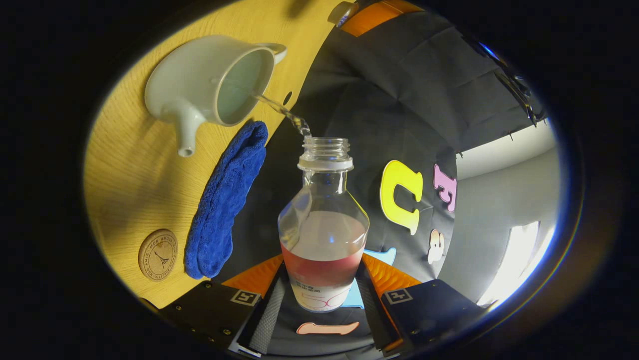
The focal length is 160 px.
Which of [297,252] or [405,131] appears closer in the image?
[297,252]

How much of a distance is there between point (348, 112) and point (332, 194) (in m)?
0.54

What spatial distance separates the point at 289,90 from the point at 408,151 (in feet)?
1.89

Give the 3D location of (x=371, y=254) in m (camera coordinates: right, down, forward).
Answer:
(0.203, 0.308, 0.547)

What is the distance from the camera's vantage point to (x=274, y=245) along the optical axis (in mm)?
450

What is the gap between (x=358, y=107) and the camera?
1.708 ft

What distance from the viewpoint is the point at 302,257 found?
80 mm

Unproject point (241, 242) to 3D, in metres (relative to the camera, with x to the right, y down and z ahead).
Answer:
(-0.239, 0.202, 0.418)

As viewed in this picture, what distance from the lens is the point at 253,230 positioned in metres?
0.44

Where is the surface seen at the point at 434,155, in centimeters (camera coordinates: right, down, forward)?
(61.7, -17.8, 68.9)

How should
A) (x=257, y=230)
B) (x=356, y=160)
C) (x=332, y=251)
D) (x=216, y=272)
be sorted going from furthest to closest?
(x=356, y=160) → (x=257, y=230) → (x=216, y=272) → (x=332, y=251)

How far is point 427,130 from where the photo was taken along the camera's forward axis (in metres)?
0.63

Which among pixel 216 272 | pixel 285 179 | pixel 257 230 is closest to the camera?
pixel 216 272

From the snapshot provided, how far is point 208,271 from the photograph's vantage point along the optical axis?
0.646ft

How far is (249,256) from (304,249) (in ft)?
1.47

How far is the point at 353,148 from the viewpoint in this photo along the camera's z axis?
58.1 cm

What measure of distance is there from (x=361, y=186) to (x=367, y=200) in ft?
0.21

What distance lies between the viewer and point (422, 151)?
2.160 ft

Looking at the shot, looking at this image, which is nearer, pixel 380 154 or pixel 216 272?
pixel 216 272

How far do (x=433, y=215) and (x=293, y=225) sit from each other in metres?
1.03

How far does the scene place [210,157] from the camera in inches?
7.40

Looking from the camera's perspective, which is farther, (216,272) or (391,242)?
(391,242)

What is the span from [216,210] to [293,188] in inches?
12.48
